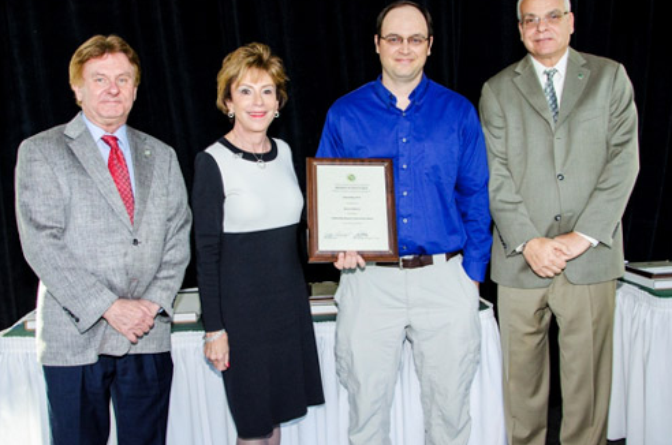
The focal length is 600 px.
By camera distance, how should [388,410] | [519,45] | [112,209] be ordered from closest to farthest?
[112,209], [388,410], [519,45]

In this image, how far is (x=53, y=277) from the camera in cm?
179

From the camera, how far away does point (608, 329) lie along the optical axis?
2367 mm

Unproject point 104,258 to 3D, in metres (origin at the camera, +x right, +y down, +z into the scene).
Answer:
(-0.72, 0.11, 1.83)

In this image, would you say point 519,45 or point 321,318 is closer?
point 321,318

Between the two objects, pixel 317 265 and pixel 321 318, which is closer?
pixel 321 318

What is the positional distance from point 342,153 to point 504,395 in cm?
119

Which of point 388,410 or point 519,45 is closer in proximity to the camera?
point 388,410

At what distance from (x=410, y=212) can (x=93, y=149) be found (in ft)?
3.48

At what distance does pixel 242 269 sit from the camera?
1.90 metres

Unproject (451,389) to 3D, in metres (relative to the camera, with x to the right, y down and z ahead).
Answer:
(0.40, 0.58, 2.10)

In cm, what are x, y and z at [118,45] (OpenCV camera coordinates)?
(-70, -57, 187)

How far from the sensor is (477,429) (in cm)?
239

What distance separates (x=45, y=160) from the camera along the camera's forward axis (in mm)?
1772

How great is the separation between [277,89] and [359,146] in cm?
35

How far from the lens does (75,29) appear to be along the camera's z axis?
9.18ft

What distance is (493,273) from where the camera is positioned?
2.40 meters

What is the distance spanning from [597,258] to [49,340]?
195cm

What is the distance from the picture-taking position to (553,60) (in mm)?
2314

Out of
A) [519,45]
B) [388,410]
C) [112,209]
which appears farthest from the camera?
[519,45]

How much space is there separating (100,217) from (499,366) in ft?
5.26

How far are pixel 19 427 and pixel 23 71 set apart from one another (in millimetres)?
1643

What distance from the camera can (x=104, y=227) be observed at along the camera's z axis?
1.81m
